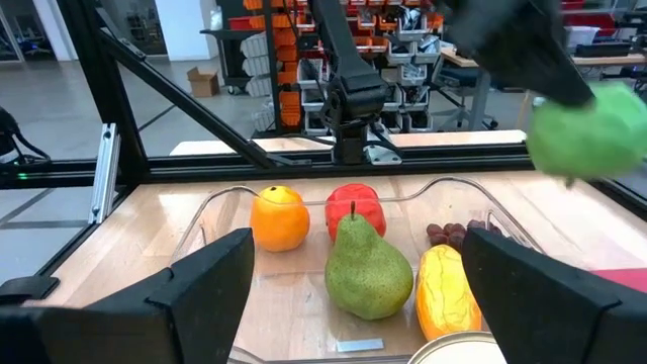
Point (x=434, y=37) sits 75 in from the camera.
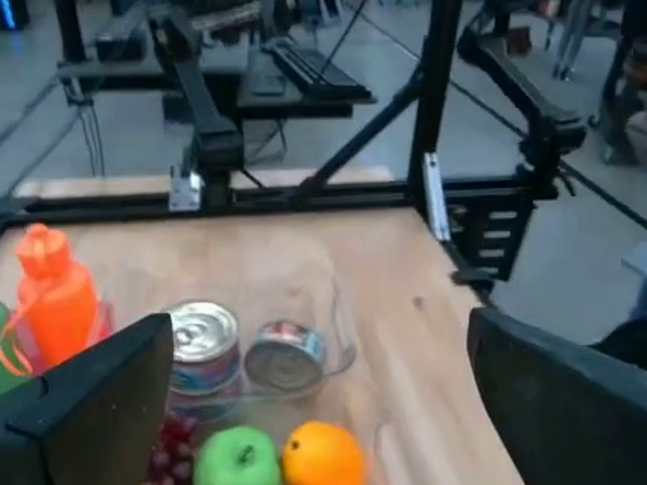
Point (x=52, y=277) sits 18 in from the camera.
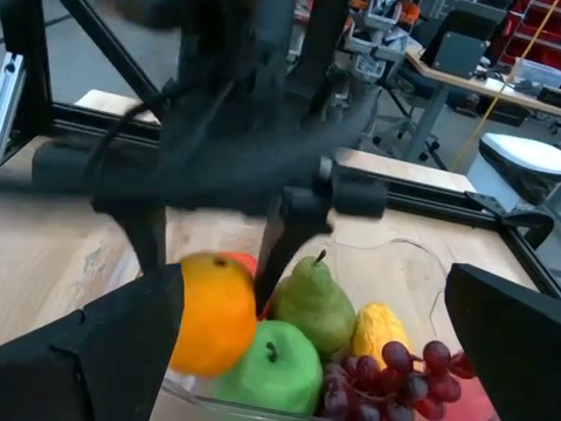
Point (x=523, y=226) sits 24 in from the camera.
